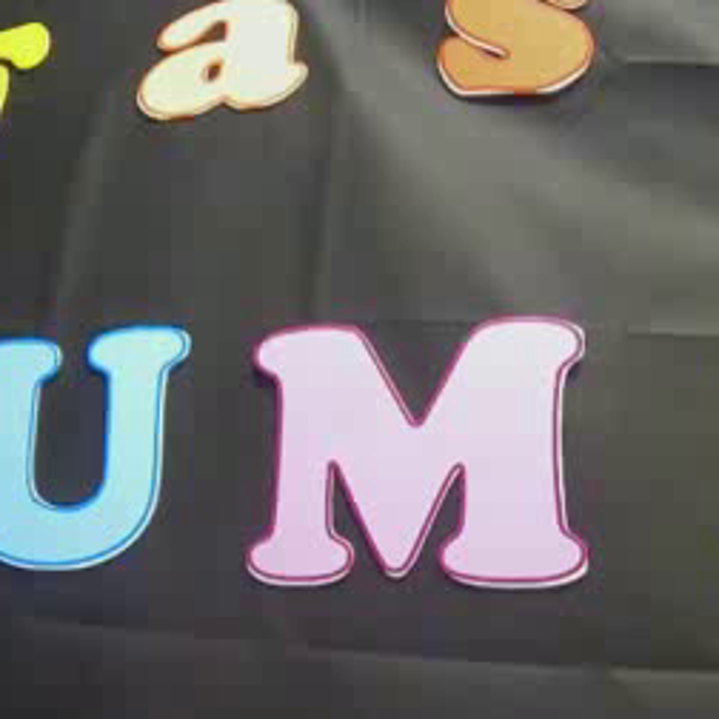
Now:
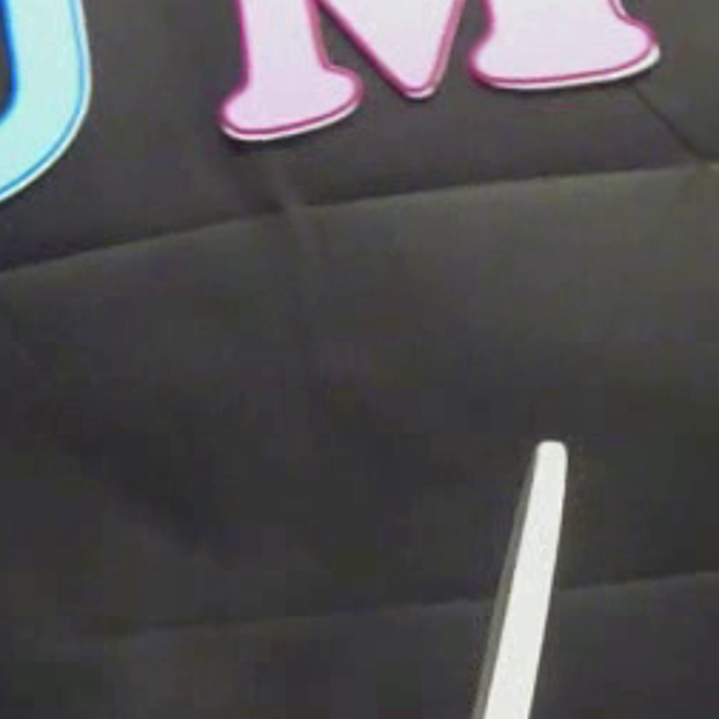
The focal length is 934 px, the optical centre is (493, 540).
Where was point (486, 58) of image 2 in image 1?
[451, 553]
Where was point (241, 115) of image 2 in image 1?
[261, 559]
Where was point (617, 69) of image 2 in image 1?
[552, 579]
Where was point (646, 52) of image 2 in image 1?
[577, 566]
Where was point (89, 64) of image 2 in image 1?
[160, 475]
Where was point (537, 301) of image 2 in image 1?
out of view
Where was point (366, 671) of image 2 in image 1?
out of view
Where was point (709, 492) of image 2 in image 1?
out of view
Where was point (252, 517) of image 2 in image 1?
out of view
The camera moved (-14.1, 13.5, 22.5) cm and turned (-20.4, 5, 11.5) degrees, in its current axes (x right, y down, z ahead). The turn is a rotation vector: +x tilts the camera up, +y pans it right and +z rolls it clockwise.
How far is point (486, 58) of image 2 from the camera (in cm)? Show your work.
Match in image 1: (451, 553)
Lens distortion: too large to triangulate
Depth by eye ≈ 63.7 cm
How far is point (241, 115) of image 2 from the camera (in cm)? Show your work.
Match in image 1: (261, 559)
Lens distortion: too large to triangulate
Depth by eye ≈ 65.2 cm
